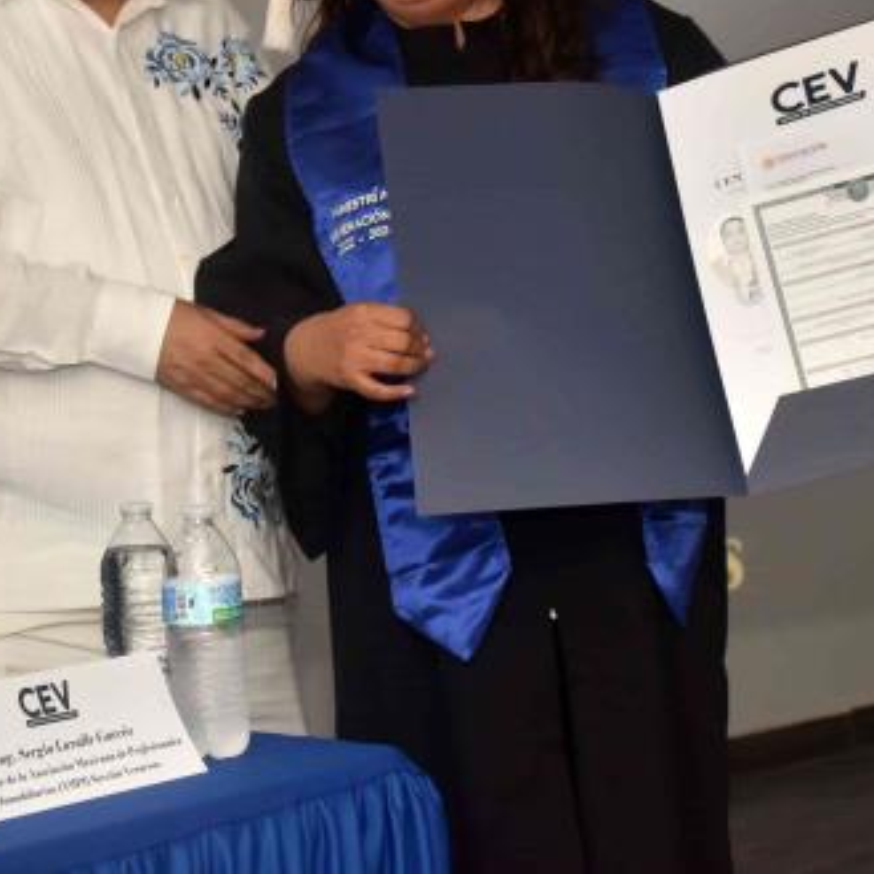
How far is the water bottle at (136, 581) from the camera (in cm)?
272.5
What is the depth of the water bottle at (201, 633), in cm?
255.8
